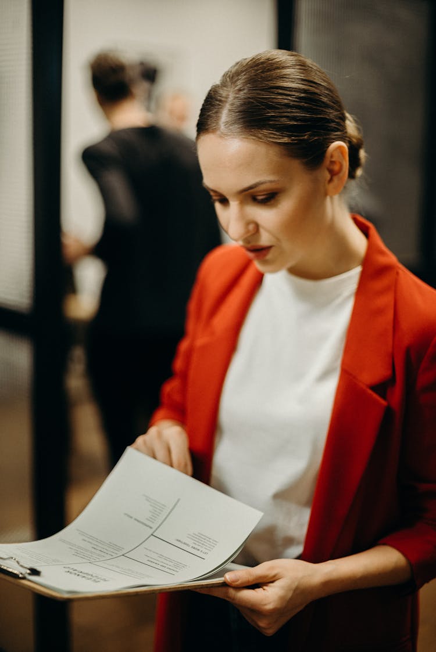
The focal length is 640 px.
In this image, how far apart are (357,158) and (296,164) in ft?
0.59

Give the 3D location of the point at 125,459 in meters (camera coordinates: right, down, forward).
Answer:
(-0.16, 0.23, 1.09)

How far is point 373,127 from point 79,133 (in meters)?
3.54

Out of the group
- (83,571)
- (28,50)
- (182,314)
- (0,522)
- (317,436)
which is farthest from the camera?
(182,314)

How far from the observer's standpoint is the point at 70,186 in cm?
509

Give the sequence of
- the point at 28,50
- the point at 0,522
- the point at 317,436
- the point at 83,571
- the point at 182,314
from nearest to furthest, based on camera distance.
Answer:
the point at 83,571, the point at 317,436, the point at 28,50, the point at 0,522, the point at 182,314

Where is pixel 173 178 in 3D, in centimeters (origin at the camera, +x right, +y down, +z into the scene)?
(-16, -55, 238)

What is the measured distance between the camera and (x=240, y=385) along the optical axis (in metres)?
1.14

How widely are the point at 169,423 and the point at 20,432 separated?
887 mm

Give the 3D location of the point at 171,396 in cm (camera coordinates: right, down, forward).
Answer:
(-9, 14, 131)

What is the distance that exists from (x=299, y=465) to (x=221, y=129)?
54 centimetres

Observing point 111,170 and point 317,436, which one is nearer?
point 317,436

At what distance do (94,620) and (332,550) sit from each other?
1525 mm

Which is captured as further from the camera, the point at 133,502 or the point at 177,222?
the point at 177,222

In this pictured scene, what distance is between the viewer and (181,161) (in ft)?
7.71

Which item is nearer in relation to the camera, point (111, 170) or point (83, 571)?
point (83, 571)

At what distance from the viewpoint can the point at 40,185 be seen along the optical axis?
1.62m

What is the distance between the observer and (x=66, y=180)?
4.98 m

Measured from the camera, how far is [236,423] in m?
1.12

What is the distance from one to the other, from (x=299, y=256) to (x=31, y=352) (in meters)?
1.03

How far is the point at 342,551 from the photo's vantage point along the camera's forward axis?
1016 mm

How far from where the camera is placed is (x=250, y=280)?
1214 millimetres

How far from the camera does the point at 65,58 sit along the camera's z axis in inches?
184
